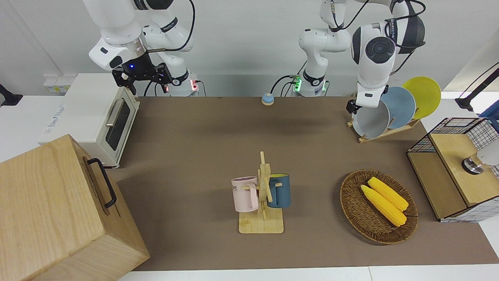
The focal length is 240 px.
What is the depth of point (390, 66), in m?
0.637
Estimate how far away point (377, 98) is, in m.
0.730
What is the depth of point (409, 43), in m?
0.656
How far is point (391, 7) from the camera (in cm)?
73.4
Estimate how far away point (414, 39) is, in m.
0.647
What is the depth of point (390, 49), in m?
0.612
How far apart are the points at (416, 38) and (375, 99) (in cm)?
18.4
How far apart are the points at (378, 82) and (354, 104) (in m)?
0.147
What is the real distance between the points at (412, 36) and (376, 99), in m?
0.185
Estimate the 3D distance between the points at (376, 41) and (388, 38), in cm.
3.0
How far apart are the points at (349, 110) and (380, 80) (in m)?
0.202
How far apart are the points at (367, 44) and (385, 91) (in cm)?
30.1
